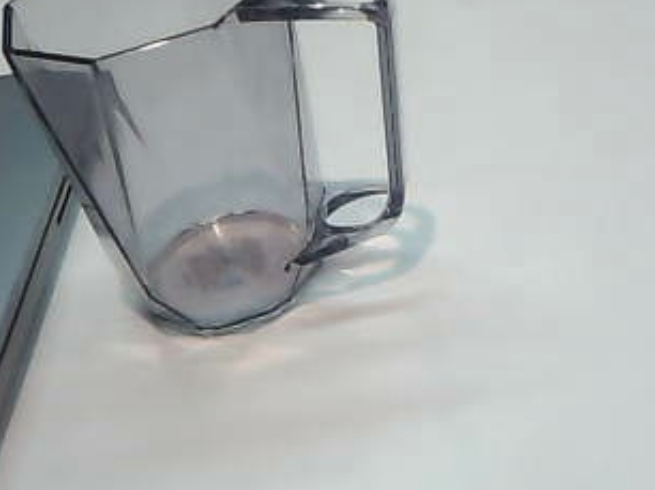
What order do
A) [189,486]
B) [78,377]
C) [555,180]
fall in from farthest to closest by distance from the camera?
1. [555,180]
2. [78,377]
3. [189,486]

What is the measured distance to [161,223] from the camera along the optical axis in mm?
272

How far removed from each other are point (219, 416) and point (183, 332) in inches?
1.57

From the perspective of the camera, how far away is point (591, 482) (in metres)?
0.24

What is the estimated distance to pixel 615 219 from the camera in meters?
0.31

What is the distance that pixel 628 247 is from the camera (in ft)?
0.98

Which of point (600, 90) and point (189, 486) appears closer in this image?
point (189, 486)

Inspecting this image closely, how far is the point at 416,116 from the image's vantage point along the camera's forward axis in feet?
1.24

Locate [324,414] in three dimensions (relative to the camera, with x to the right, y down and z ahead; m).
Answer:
(-0.001, 0.047, 0.270)

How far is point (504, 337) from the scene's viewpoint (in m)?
0.28

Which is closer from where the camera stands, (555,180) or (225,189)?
(225,189)

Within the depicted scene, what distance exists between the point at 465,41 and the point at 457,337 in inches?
7.06

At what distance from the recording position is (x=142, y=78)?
0.24m

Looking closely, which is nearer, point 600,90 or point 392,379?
point 392,379

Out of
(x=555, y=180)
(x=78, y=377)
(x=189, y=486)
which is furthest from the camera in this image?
(x=555, y=180)

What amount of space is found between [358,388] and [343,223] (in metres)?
0.07

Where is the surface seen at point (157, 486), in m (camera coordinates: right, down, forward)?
(-0.046, 0.065, 0.261)

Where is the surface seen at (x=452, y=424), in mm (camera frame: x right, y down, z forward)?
(33, 48, 259)

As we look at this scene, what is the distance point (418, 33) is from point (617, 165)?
134 millimetres

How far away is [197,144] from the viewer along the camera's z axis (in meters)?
0.26

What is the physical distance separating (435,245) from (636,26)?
0.15 m

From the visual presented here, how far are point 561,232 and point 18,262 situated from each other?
17.7 centimetres

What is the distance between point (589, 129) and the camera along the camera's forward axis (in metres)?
0.35
